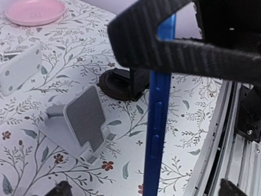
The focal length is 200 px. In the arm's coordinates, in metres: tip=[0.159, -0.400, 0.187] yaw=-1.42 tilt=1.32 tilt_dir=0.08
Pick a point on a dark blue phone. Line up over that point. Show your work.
Dark blue phone: at (156, 129)
Spot straight below the gripper: (145, 193)
Offset right in the picture ≈ -0.005 m, ignoring height (the point only appears right of the landing spot because of the viewpoint)
Offset up in the picture ≈ 0.015 m
Picture right, in the arm's axes = (cos(yaw), sin(yaw)) = (cos(-1.42), sin(-1.42)) = (0.150, -0.989)
Picture up, in the arm's axes = (-sin(yaw), cos(yaw)) = (0.989, 0.150)
Move = offset right · picture right + offset up · picture up = -0.005 · (0.150, -0.989) + 0.015 · (0.989, 0.150) = (0.014, 0.007) m
Goal = tip + move = (0.159, -0.400) + (0.014, 0.007) = (0.173, -0.393) m
Length of the move = √(0.014² + 0.007²) = 0.016 m
Lined up before the move (within 0.02 m)? 0.016 < 0.02, so yes
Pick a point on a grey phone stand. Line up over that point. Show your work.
Grey phone stand: at (77, 123)
Spot straight below the gripper: (145, 193)
Offset right in the picture ≈ -0.055 m
Offset up in the picture ≈ 0.121 m
Picture right, in the arm's axes = (cos(yaw), sin(yaw)) = (cos(-1.42), sin(-1.42)) = (0.150, -0.989)
Picture up, in the arm's axes = (-sin(yaw), cos(yaw)) = (0.989, 0.150)
Move = offset right · picture right + offset up · picture up = -0.055 · (0.150, -0.989) + 0.121 · (0.989, 0.150) = (0.111, 0.073) m
Goal = tip + move = (0.159, -0.400) + (0.111, 0.073) = (0.270, -0.327) m
Length of the move = √(0.111² + 0.073²) = 0.133 m
Lined up before the move (within 0.02 m)? 0.133 ≥ 0.02, so no
